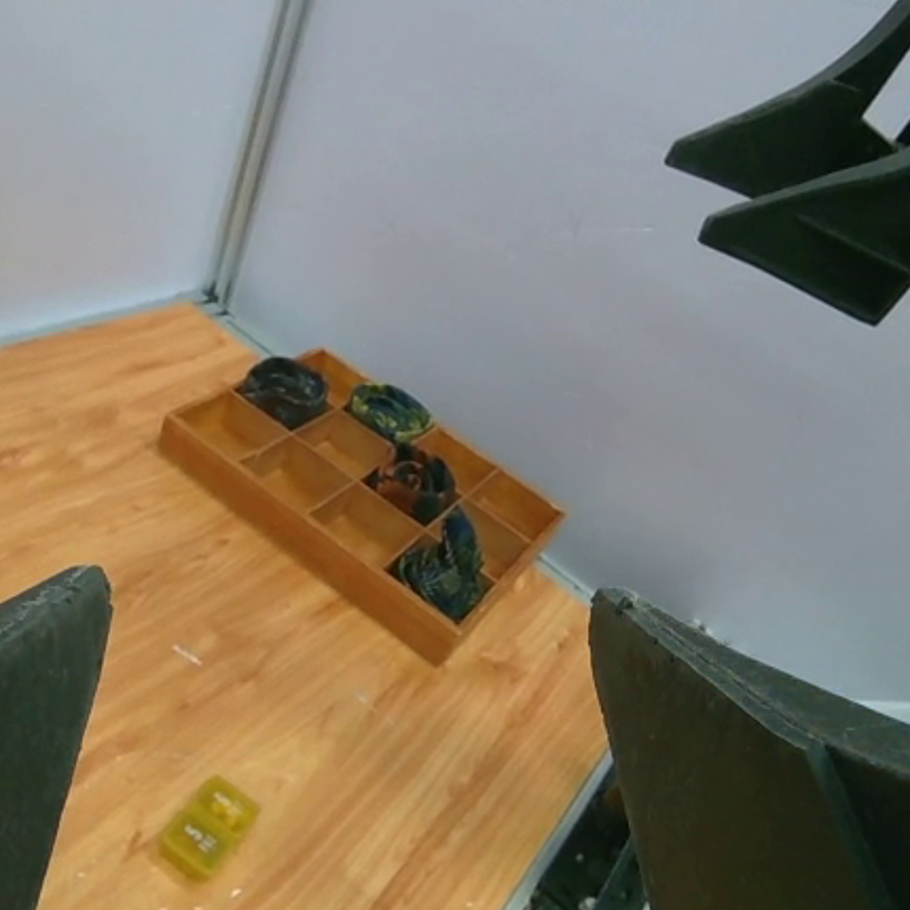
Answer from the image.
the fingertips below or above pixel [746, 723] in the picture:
above
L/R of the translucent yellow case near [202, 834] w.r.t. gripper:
left
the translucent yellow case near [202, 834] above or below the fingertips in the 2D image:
below
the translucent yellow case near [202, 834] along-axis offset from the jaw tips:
85 mm
